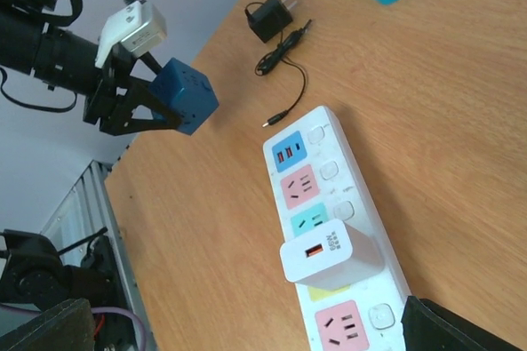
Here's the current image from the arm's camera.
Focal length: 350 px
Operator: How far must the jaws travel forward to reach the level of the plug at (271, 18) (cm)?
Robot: 43.2 cm
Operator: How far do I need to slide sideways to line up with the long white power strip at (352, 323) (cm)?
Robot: Right: 7.4 cm
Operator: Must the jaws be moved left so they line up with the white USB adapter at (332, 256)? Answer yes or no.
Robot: No
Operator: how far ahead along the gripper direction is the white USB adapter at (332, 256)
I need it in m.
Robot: 0.105 m
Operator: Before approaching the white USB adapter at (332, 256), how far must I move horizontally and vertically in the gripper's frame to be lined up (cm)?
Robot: Right: 5.2 cm, down: 5.5 cm
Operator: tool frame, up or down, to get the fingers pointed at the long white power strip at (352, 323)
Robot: Down
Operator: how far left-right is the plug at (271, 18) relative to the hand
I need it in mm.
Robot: Right: 30 mm
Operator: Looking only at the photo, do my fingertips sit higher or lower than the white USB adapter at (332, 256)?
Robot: Lower
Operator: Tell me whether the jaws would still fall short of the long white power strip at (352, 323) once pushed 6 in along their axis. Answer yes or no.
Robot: No
